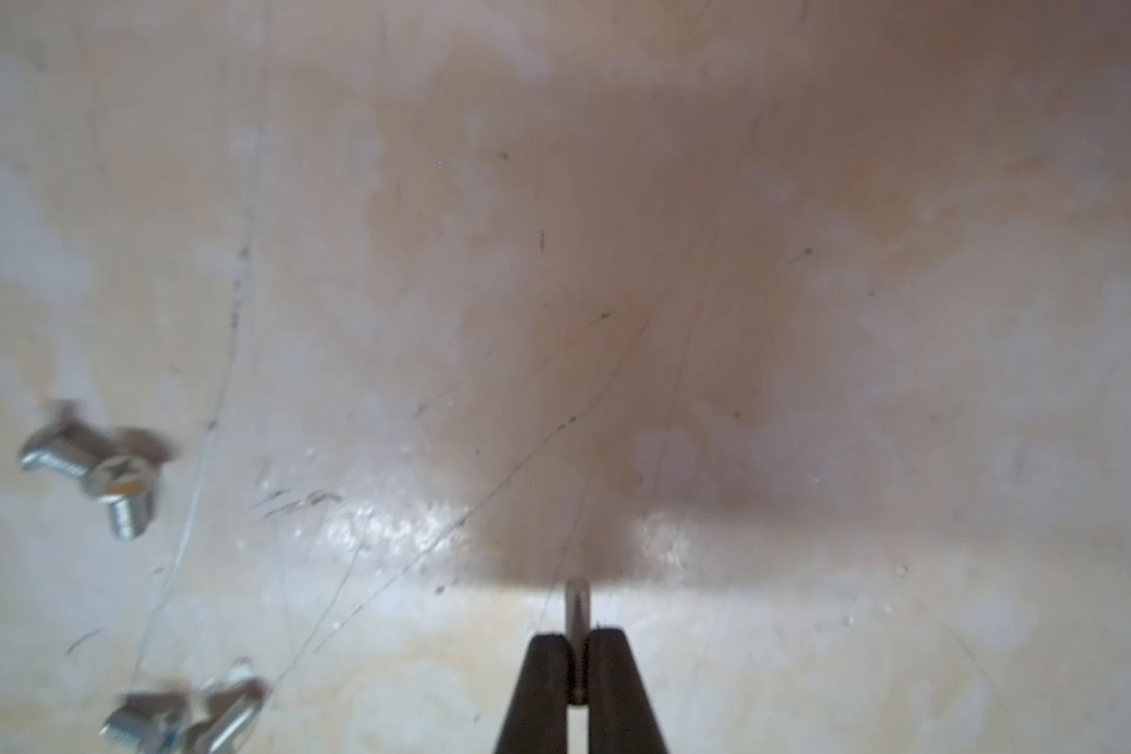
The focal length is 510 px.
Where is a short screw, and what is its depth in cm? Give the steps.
Pixel: (53, 453)
Endpoints: (32, 433), (78, 478)
Size in the image = sqrt((78 - 32)^2 + (478 - 433)^2) = 64 px
Actual size: about 1.3 cm
Depth = focal length * actual size / size in the image = 510 * 1.3 / 64 = 10.4 cm
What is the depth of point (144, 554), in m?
0.109
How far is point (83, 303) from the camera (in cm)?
9.5
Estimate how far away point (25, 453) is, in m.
0.098
